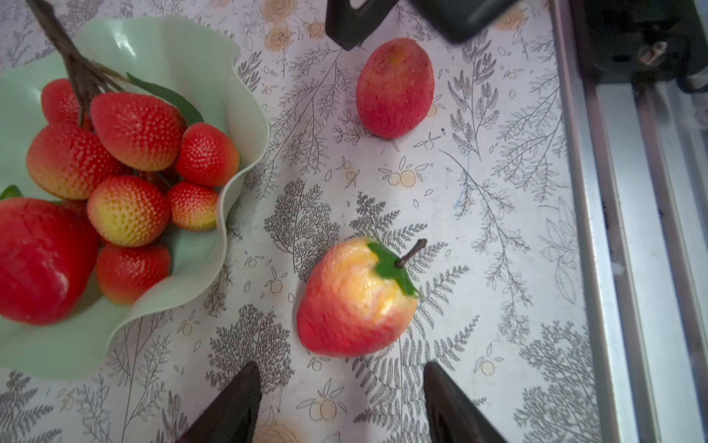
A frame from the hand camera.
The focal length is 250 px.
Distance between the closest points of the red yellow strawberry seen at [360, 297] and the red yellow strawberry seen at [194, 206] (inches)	3.4 inches
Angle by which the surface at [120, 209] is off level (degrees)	37 degrees
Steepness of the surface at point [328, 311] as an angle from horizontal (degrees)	31 degrees
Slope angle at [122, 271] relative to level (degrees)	35 degrees
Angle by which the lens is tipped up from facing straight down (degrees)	18 degrees
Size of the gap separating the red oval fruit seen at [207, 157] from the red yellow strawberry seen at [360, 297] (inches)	3.4 inches
